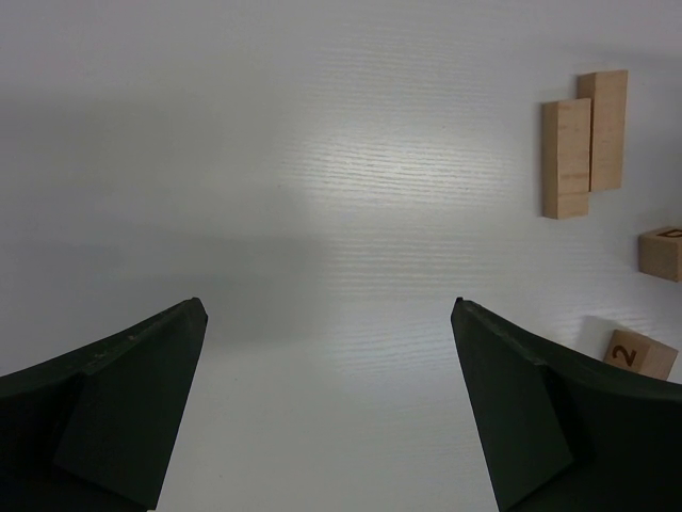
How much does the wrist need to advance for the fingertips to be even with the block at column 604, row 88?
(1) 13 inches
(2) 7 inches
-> 2
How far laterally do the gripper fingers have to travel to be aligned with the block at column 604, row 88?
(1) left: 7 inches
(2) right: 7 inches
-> 2
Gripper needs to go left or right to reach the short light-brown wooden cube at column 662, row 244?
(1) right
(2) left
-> 1
